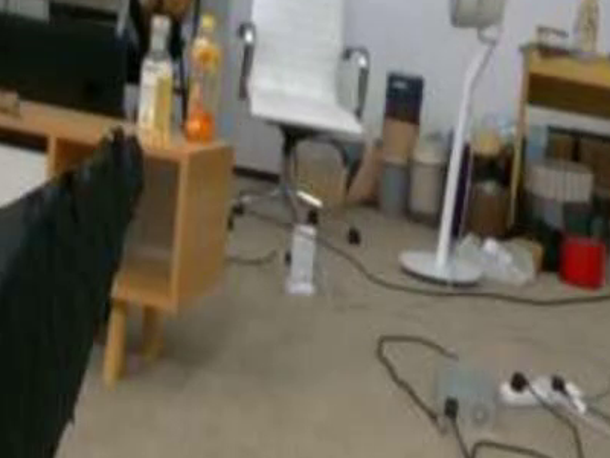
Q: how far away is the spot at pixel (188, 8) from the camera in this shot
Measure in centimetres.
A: 397.9 centimetres.
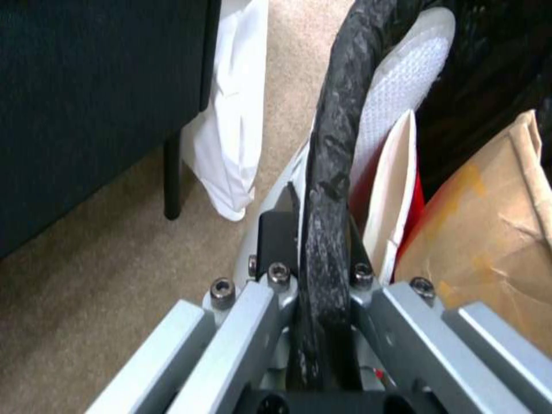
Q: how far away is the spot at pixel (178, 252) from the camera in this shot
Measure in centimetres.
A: 45.8 centimetres.
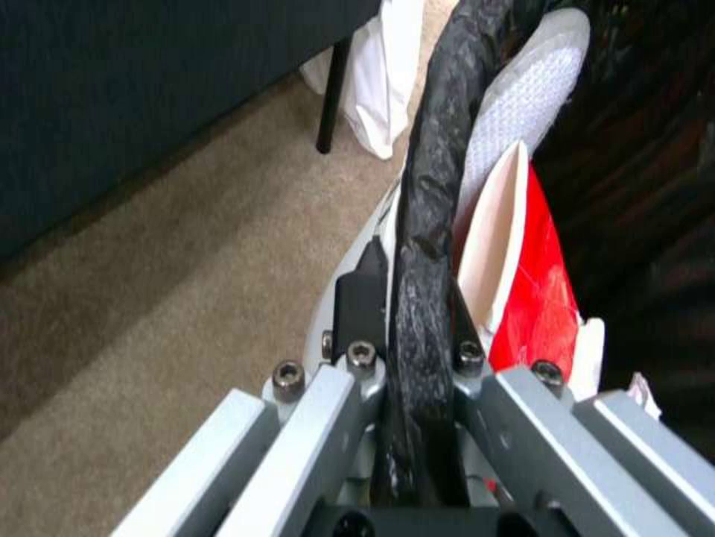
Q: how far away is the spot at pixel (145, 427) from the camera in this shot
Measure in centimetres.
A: 38.6 centimetres.
